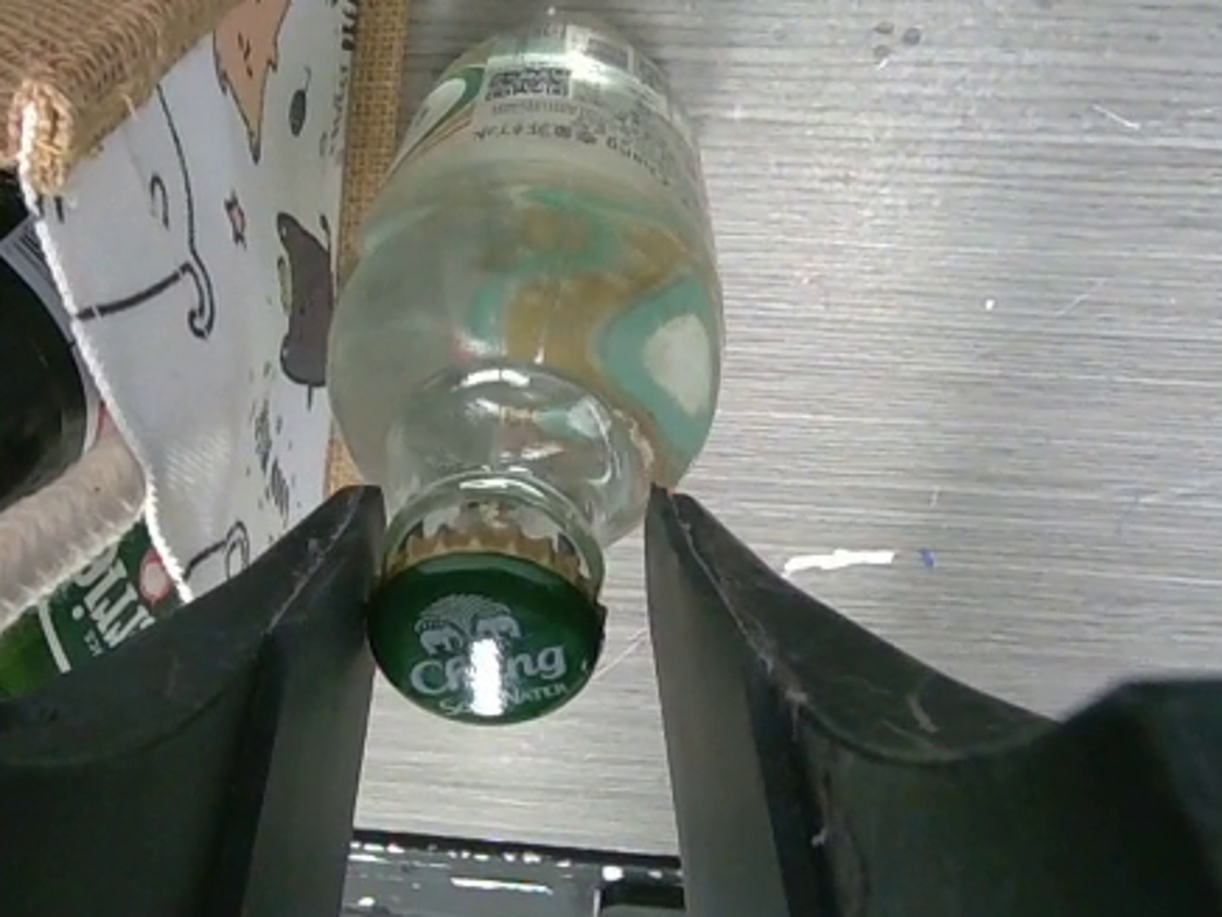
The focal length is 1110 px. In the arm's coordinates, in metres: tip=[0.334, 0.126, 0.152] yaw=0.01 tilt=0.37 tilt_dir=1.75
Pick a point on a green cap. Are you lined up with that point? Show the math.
Green cap: at (489, 640)
Going straight down, the gripper lands at: (512, 506)
Error right in the image ≈ -0.001 m
Error up in the image ≈ 0.002 m
Image right, in the arm's axes = (cos(yaw), sin(yaw)) = (cos(0.01), sin(0.01)) = (1.000, 0.010)
Image up, in the arm's axes = (-sin(yaw), cos(yaw)) = (-0.010, 1.000)
Move = error right × image right + error up × image up = -0.001 × (1.000, 0.010) + 0.002 × (-0.010, 1.000) = (-0.001, 0.002) m
Target = tip + move = (0.334, 0.126) + (-0.001, 0.002) = (0.333, 0.128) m
Length of the move = √((-0.001)² + 0.002²) = 0.002 m
Lined up (within 0.02 m)? 0.002 < 0.02, so yes
